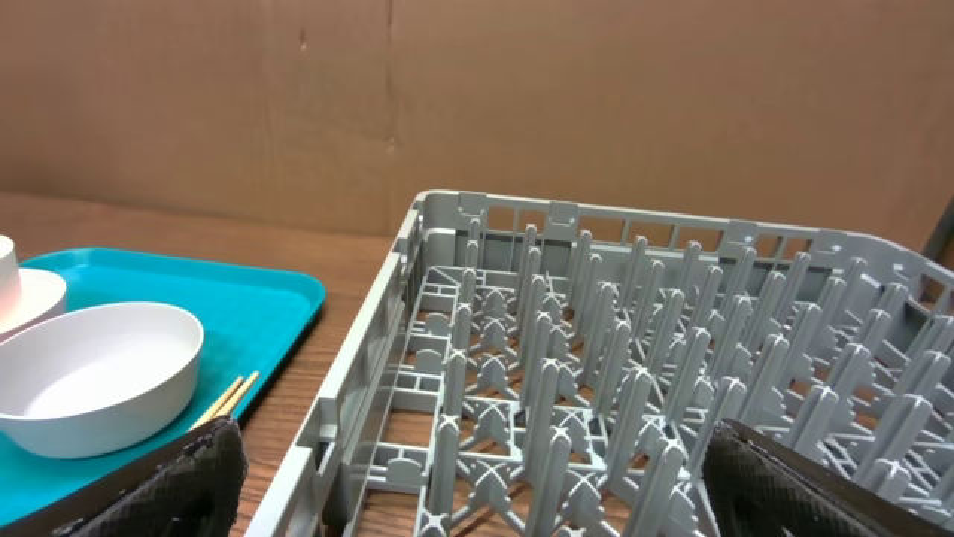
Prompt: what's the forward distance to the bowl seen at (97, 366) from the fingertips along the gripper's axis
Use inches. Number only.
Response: 8.3

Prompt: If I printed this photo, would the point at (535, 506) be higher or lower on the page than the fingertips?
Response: lower

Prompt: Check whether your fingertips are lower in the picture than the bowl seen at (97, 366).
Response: yes

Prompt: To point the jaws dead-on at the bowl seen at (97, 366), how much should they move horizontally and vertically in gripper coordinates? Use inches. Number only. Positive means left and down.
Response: [10.7, 5.4]

